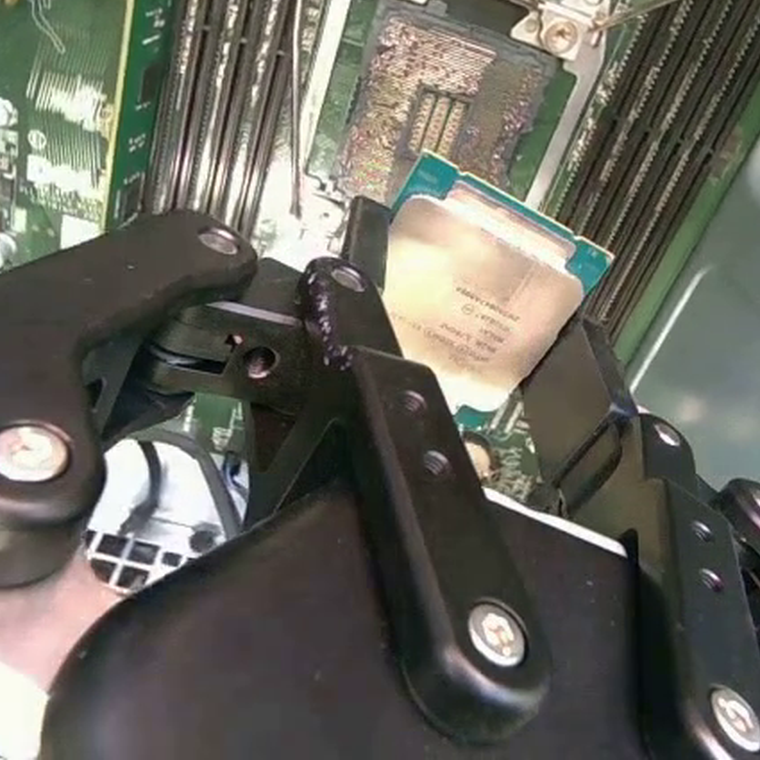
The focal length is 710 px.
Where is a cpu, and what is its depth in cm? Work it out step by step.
Pixel: (490, 301)
Edge pixels: (391, 225), (549, 348)
Size in the image = sqrt((549 - 391)**2 + (348 - 225)**2) = 200 px
Real size ~ 4.1 cm
Distance from the camera = focal length * real size / size in the image = 710 * 4.1 / 200 = 14.6 cm
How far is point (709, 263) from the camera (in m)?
0.22
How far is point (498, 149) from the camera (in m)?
0.21
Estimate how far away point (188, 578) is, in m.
0.06
